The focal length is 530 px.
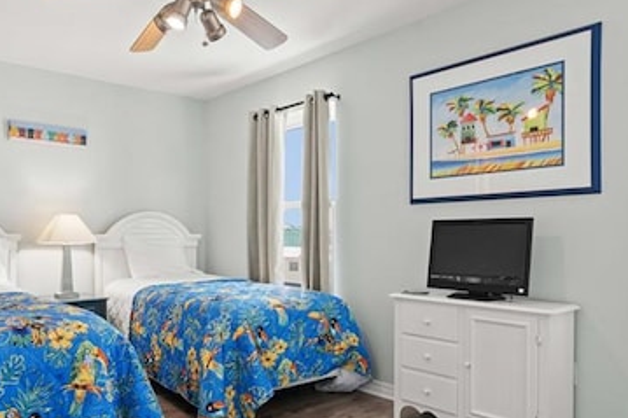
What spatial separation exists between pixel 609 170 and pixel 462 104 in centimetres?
93

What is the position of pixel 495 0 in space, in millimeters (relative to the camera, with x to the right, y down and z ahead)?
(1045, -1226, 3472)

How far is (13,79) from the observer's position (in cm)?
422

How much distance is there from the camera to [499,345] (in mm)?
2889

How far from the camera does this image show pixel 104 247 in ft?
15.1

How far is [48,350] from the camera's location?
2.21 m

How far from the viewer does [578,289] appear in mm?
3035

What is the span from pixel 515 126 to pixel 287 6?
155cm

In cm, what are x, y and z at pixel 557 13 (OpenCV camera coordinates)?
(128, -105, 322)

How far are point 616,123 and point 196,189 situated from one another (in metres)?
3.77

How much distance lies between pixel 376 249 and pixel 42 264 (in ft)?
9.25

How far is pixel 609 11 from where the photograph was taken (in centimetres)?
303

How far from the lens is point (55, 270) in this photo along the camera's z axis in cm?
437

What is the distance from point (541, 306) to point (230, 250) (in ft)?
10.2

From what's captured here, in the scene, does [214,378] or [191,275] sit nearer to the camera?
[214,378]

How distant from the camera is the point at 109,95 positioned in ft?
16.0

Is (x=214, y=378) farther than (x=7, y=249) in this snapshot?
No

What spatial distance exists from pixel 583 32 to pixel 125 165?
3736 millimetres

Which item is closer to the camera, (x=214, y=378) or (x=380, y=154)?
(x=214, y=378)

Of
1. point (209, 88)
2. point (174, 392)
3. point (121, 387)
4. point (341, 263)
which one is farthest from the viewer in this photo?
point (209, 88)

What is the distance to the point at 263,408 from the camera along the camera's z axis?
11.3 feet

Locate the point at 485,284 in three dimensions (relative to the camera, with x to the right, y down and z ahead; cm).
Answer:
(93, 43, 315)

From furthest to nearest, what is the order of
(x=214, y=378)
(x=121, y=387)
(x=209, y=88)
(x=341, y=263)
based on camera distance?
(x=209, y=88) → (x=341, y=263) → (x=214, y=378) → (x=121, y=387)
